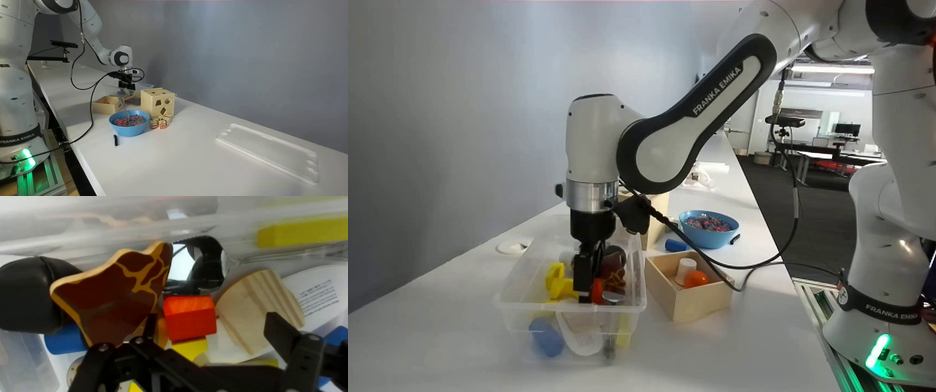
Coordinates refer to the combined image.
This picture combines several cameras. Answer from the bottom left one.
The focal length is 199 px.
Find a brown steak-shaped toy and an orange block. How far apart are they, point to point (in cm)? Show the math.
Brown steak-shaped toy: at (116, 302), depth ≈ 14.1 cm
Orange block: at (190, 321), depth ≈ 16.6 cm
Difference in the image plane ≈ 5.6 cm
Depth difference = 16.6 - 14.1 = 2.5 cm
Straight-line distance = sqrt(difference in the image plane^2 + depth difference^2) = sqrt(5.6^2 + 2.5^2) = 6.1 cm
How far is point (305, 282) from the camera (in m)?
0.180
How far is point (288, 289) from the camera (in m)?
0.179
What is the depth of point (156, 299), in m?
0.164
